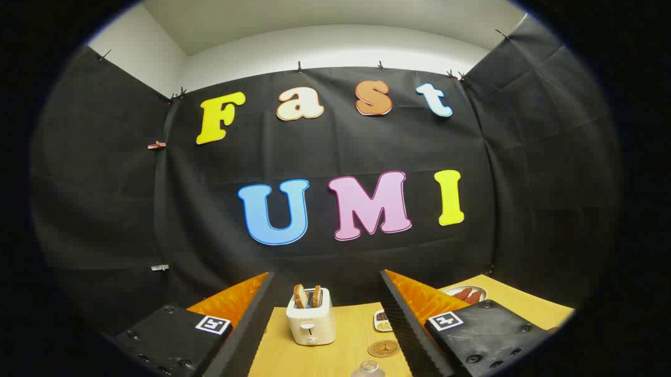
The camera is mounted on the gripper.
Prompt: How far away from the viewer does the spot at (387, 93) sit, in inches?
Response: 40.8 in.

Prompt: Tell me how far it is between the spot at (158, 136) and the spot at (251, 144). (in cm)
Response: 60.9 cm.

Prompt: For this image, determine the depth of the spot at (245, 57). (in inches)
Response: 41.8 in.

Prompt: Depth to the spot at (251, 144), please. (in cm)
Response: 87.2 cm.

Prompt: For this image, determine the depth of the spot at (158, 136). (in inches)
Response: 30.8 in.

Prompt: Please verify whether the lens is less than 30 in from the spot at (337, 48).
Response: No.

